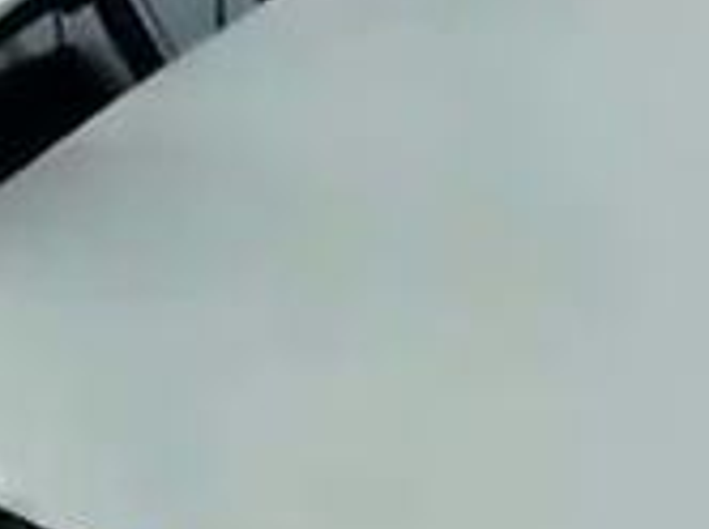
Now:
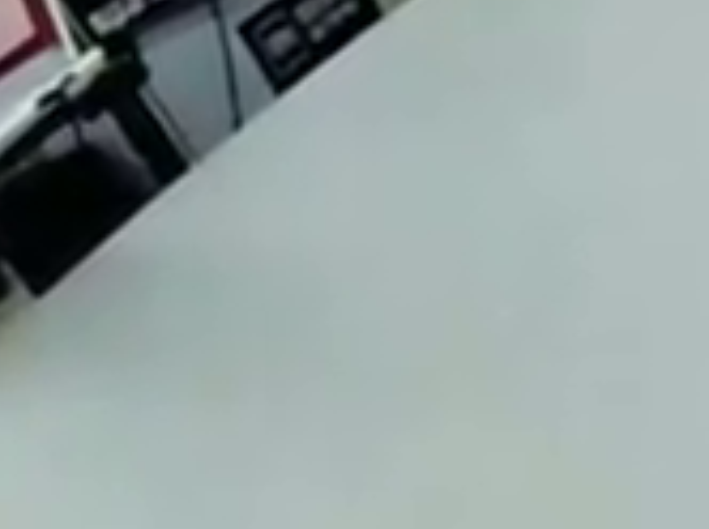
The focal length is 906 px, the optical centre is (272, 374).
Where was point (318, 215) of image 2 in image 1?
[300, 124]
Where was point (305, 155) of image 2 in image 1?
[289, 66]
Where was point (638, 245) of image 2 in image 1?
[633, 178]
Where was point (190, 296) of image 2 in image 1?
[161, 196]
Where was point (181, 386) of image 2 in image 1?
[145, 285]
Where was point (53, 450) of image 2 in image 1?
[8, 343]
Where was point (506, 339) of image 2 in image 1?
[488, 260]
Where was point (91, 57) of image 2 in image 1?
out of view
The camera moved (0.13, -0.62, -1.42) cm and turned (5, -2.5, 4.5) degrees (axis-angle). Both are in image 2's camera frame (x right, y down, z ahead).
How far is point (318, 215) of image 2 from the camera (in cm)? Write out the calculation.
Same point in image 1: (300, 124)
Lens distortion: too large to triangulate
Depth by eye ~ 48.8 cm
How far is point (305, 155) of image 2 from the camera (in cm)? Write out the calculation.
Same point in image 1: (289, 66)
Lens distortion: too large to triangulate
Depth by eye ~ 59.5 cm
